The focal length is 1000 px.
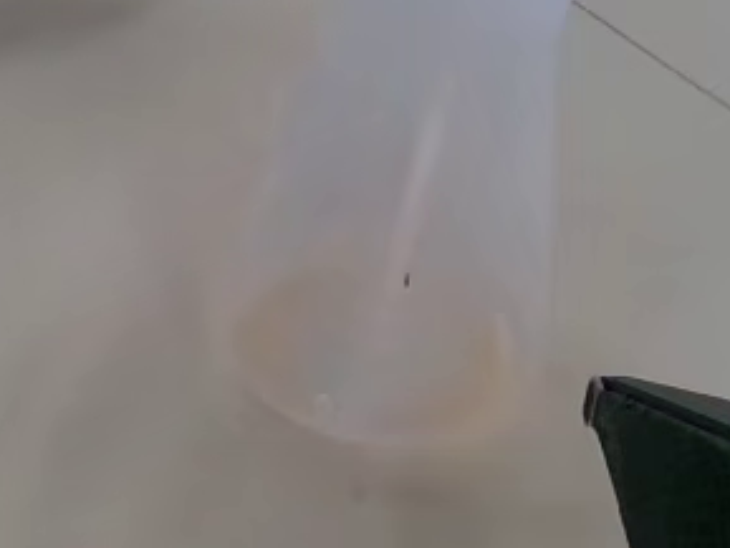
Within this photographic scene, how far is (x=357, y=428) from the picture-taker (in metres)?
0.252

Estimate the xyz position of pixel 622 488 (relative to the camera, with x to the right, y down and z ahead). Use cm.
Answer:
(2.5, 2.2, 10.3)

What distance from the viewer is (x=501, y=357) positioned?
0.280 meters

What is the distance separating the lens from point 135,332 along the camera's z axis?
264mm

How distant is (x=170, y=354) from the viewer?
25.9 cm

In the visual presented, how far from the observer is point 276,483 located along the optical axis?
0.765 feet

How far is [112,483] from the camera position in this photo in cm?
22.4

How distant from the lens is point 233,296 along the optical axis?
0.922 feet

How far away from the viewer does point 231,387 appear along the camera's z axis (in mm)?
254

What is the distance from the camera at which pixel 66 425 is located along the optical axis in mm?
235
